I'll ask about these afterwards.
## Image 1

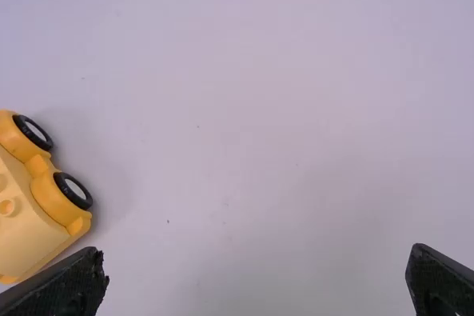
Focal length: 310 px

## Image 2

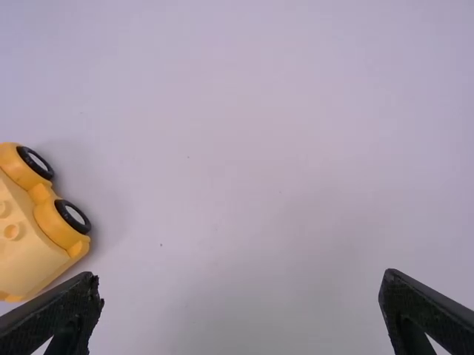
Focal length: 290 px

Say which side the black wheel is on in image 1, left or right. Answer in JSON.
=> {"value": "left"}
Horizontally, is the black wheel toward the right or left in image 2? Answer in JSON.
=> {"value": "left"}
